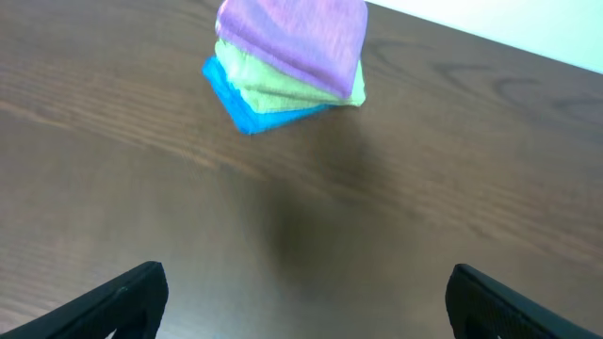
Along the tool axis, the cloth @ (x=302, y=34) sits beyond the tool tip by 28 centimeters.
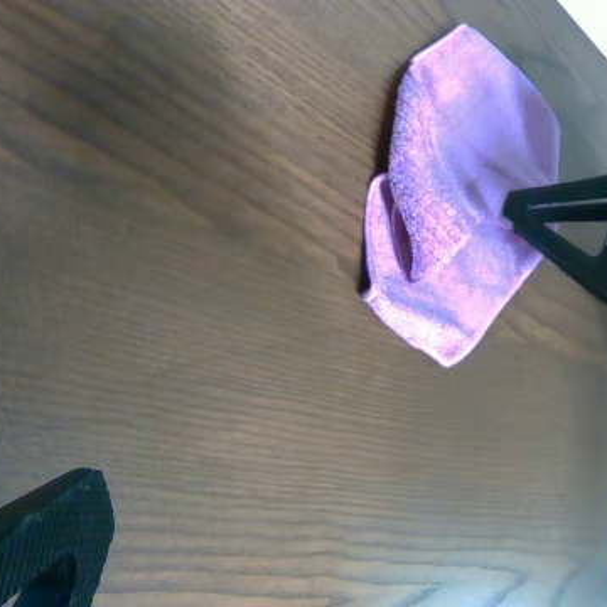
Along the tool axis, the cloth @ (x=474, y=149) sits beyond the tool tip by 35 centimeters.
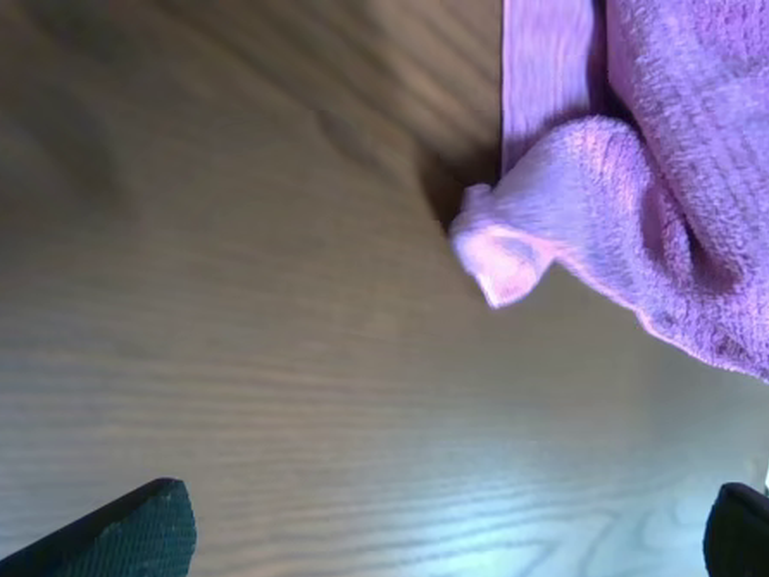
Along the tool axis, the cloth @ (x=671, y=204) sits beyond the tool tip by 18 centimeters.
